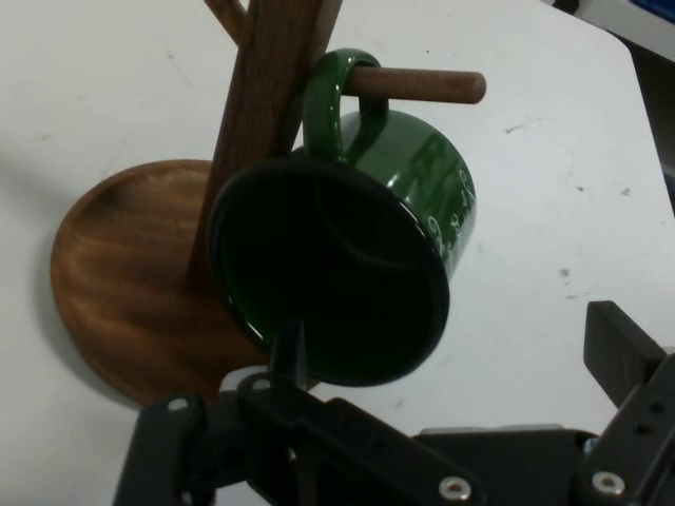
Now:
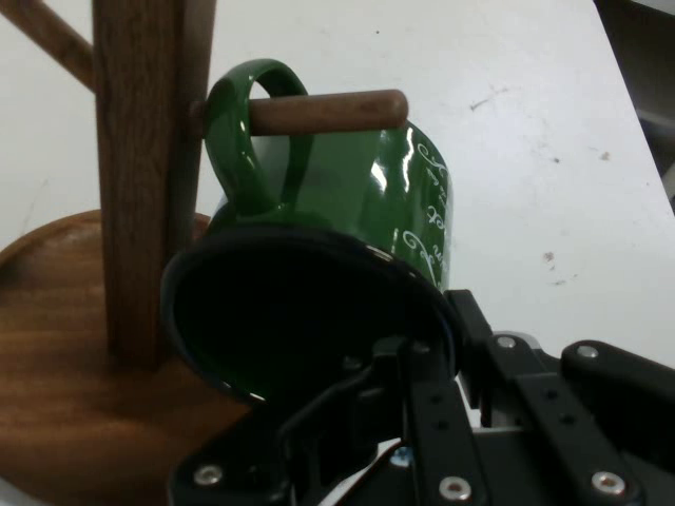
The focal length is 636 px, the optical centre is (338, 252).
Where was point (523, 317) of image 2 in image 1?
[535, 316]
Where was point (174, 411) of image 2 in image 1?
[234, 331]
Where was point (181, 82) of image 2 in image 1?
[311, 42]
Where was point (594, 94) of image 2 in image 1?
[621, 137]
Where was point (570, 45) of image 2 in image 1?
[604, 91]
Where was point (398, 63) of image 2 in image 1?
hidden
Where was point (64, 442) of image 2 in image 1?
[144, 338]
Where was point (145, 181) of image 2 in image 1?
[260, 121]
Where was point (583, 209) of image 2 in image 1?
[599, 234]
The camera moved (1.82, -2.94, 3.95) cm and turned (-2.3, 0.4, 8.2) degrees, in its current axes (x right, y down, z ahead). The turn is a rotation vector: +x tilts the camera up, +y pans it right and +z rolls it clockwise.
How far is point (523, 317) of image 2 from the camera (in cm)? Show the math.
In image 1: (535, 316)
Lens distortion: small
With the camera's turn undone = (535, 316) rotated by (2.3, -0.4, -8.2) degrees = (535, 262)
Disparity in y = 262 - 317 = -55 px
Pixels from centre = 262 - 252 = 10 px
Depth = (focal length · move down - pixels from centre · move ahead) / disparity = (636 · (-2.94) - 10 · 3.95) / (-55) = (-1869.84 - 39.5) / (-55) = -1909.34 / (-55) = 34.7 cm
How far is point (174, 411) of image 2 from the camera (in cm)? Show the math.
In image 1: (234, 331)
Lens distortion: small
With the camera's turn undone = (234, 331) rotated by (2.3, -0.4, -8.2) degrees = (240, 320)
Disparity in y = 320 - 411 = -91 px
Pixels from centre = 320 - 252 = 68 px
Depth = (focal length · move down - pixels from centre · move ahead) / disparity = (636 · (-2.94) - 68 · 3.95) / (-91) = (-1869.84 - 268.6) / (-91) = -2138.44 / (-91) = 23.5 cm
